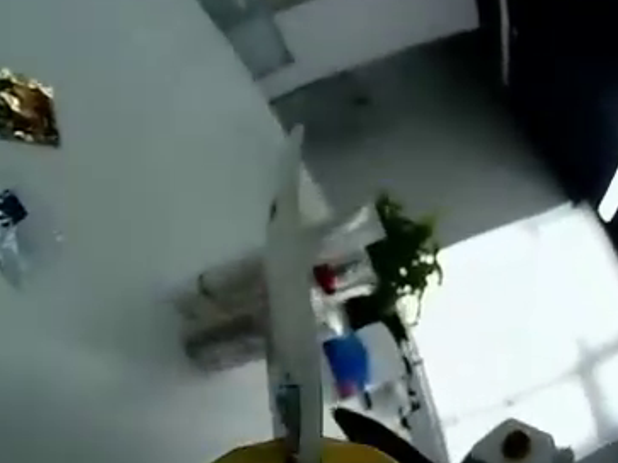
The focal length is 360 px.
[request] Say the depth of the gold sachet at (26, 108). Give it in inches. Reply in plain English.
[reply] The depth of the gold sachet at (26, 108) is 7.7 inches.
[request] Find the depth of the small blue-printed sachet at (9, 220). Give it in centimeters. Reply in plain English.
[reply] Relative to the camera, the small blue-printed sachet at (9, 220) sits at a depth of 16.0 centimeters.
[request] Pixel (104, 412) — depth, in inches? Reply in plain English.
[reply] The distance between the lens and pixel (104, 412) is 6.8 inches.
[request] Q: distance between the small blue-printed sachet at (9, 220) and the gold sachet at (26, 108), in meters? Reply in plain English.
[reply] Straight-line distance, the small blue-printed sachet at (9, 220) to the gold sachet at (26, 108): 0.099 meters.
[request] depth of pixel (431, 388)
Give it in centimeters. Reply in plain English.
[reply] Along the camera's viewing axis, pixel (431, 388) is 210.3 centimeters out.
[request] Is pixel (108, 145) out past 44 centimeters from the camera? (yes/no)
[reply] no
